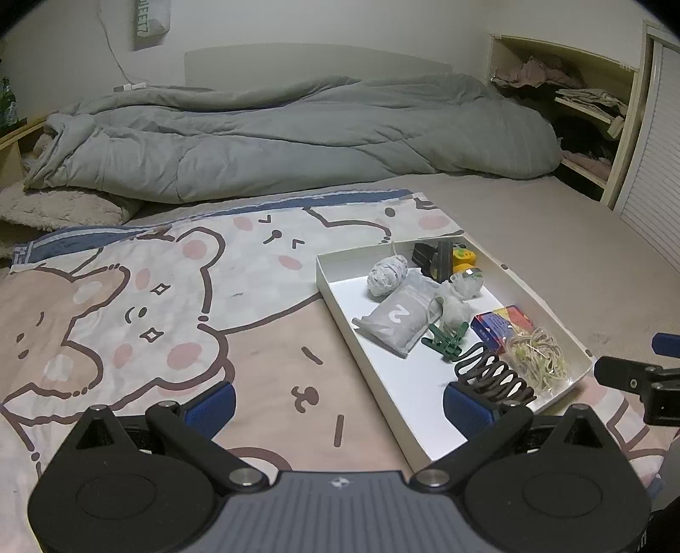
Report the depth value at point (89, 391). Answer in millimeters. about 300 mm
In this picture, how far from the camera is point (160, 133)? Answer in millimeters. about 638 mm
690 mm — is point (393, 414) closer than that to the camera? yes
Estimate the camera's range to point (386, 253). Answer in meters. about 0.483 m
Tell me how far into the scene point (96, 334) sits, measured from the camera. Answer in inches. about 14.5 in
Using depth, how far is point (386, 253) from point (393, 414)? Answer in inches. about 10.8 in
